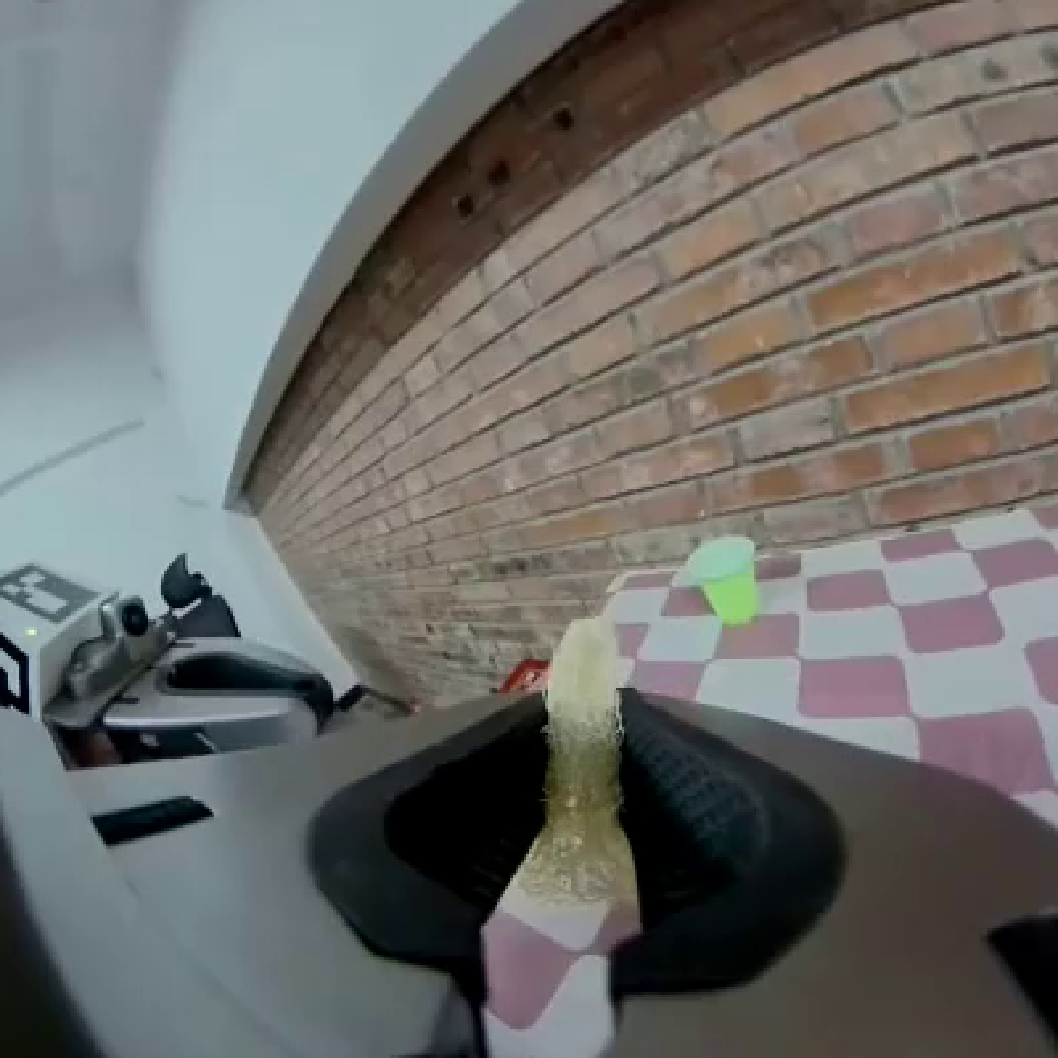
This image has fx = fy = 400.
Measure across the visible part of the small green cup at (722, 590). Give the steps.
Real size: about 9.6 cm
Opposite edges: (719, 538), (725, 622)
Size in pixels = sqrt((725 - 719)^2 + (622 - 538)^2) = 84 px
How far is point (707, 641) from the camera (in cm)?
41.7
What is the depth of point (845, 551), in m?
0.438
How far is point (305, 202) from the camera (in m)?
0.497
